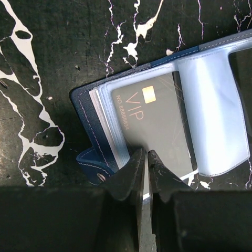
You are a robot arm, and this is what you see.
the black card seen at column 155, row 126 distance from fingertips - 2.2 centimeters
